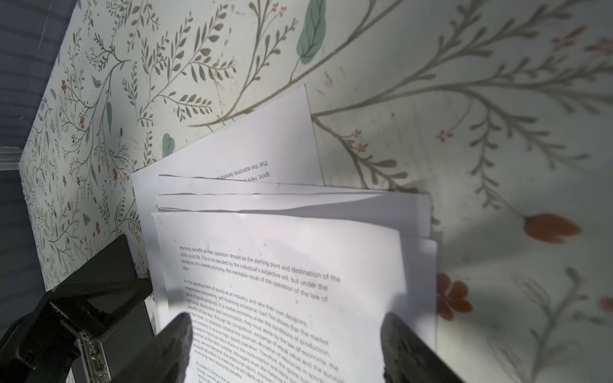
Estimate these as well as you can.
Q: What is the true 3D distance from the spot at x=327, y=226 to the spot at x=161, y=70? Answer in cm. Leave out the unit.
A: 17.7
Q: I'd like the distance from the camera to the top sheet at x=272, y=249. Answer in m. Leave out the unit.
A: 0.142
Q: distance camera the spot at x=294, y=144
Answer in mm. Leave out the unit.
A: 125
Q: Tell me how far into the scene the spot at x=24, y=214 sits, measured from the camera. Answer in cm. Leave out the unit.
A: 58.7
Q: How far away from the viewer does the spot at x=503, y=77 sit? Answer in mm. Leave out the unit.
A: 82
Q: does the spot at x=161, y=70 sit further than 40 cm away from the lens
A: no
